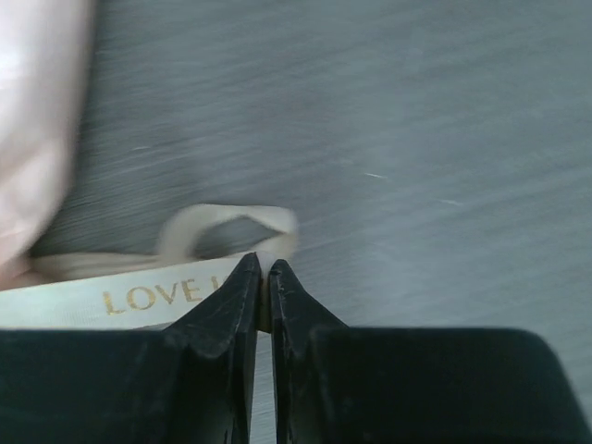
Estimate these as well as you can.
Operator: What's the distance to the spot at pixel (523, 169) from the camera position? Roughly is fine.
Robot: 256 mm
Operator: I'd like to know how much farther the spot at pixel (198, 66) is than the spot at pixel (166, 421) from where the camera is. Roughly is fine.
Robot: 213 mm
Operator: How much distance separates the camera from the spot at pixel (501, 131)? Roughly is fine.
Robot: 255 mm
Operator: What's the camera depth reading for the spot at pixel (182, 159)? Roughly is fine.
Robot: 246 mm
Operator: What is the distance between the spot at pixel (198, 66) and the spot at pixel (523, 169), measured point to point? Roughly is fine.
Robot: 212 mm
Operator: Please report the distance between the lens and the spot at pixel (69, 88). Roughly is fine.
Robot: 200 mm
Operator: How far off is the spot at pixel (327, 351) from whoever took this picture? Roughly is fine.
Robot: 39 mm
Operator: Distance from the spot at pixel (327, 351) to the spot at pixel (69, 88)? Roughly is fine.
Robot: 218 mm
